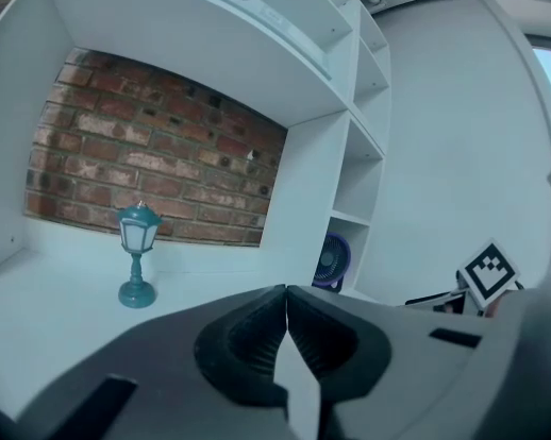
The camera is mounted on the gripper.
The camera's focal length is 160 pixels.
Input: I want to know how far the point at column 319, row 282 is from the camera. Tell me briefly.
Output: 17.0 in from the camera.
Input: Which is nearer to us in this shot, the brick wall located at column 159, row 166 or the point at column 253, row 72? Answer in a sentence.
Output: The closer one is the point at column 253, row 72.
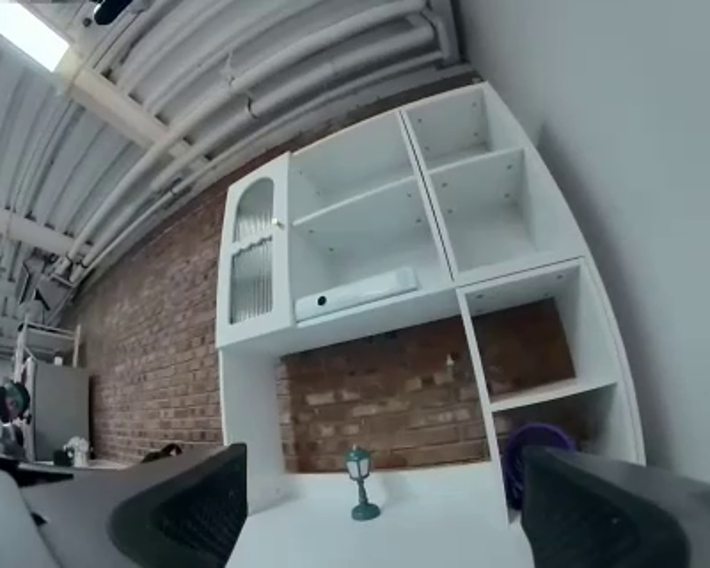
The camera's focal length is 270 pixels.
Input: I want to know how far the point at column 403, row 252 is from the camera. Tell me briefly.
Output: 36.4 in from the camera.
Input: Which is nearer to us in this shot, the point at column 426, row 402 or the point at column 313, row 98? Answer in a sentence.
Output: The closer one is the point at column 426, row 402.
